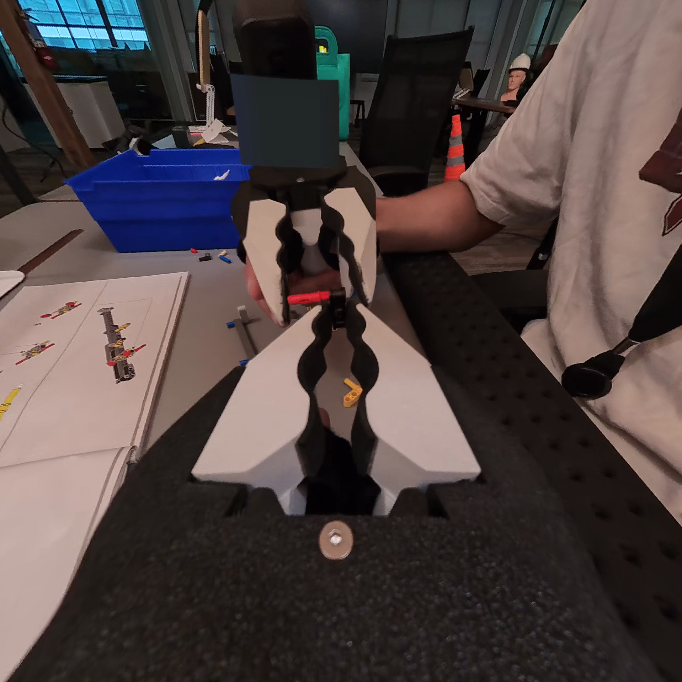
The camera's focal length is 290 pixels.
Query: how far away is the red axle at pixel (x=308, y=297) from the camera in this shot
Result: 0.140 metres
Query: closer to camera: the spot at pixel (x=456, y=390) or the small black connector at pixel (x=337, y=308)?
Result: The spot at pixel (x=456, y=390)
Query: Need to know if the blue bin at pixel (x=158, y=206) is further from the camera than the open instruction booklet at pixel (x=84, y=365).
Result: Yes
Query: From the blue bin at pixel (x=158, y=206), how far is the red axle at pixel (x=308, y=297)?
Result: 0.386 metres
